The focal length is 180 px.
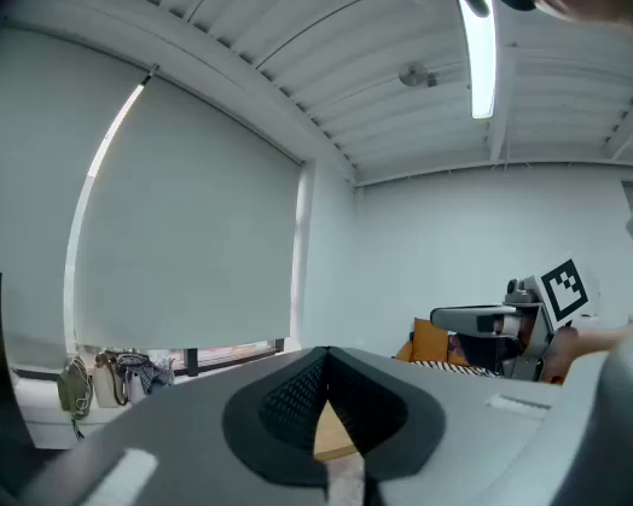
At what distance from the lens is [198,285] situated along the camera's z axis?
1181 mm

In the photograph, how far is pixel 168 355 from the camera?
1.077 meters

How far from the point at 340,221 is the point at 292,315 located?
132.2 centimetres

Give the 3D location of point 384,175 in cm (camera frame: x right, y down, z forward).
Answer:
(97.8, -112.9, 242.6)

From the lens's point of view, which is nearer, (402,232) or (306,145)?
(306,145)

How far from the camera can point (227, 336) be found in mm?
1302

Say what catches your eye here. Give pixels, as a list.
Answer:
- table [335,432]

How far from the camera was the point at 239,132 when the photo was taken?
146.6 cm

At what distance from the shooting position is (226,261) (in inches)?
53.81

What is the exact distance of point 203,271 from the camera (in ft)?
3.996

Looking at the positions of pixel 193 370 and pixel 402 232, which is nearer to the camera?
pixel 193 370

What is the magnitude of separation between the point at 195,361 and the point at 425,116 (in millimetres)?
3118

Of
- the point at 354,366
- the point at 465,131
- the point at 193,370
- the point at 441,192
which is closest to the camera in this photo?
the point at 354,366

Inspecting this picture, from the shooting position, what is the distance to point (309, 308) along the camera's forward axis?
71.06 inches

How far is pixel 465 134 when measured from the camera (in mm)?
1545

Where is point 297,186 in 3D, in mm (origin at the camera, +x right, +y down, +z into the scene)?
(-220, -771, 2044)

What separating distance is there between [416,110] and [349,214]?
5.128 ft

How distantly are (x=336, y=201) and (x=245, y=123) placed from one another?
1.385m
